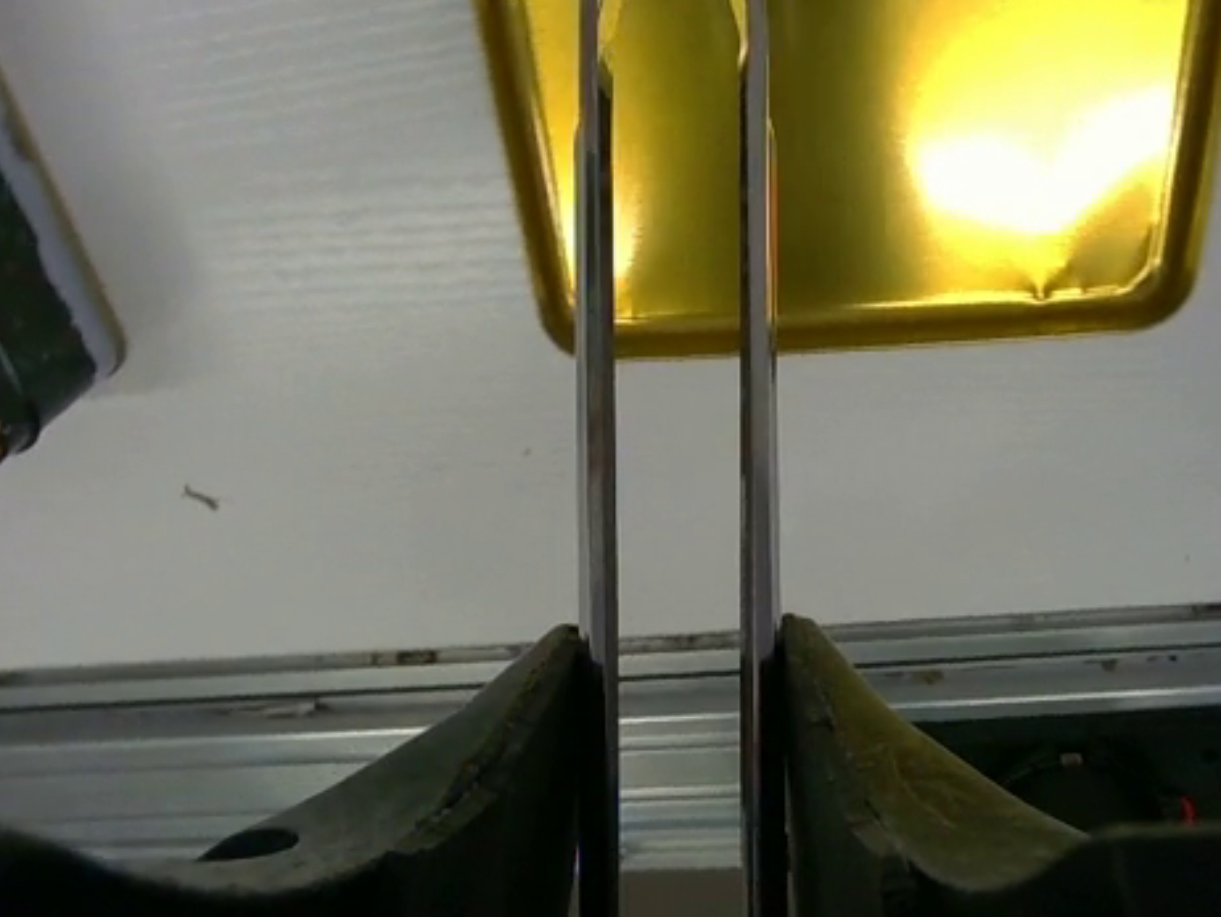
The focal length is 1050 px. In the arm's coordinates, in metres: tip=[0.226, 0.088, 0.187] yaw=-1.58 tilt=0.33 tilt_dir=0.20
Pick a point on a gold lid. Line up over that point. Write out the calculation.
Gold lid: at (928, 104)
Going straight down, the gripper lands at: (742, 267)
Gap right in the picture ≈ 0.046 m
Gap up in the picture ≈ 0.043 m
Picture right, in the arm's axes = (cos(yaw), sin(yaw)) = (cos(-1.58), sin(-1.58)) = (-0.009, -1.000)
Picture up, in the arm's axes = (-sin(yaw), cos(yaw)) = (1.000, -0.009)
Move = gap right · picture right + gap up · picture up = 0.046 · (-0.009, -1.000) + 0.043 · (1.000, -0.009) = (0.043, -0.046) m
New position = tip + move = (0.226, 0.088) + (0.043, -0.046) = (0.269, 0.042) m
Length of the move = √(0.043² + (-0.046)²) = 0.063 m
Lined up before the move (within 0.02 m)? 0.063 ≥ 0.02, so no
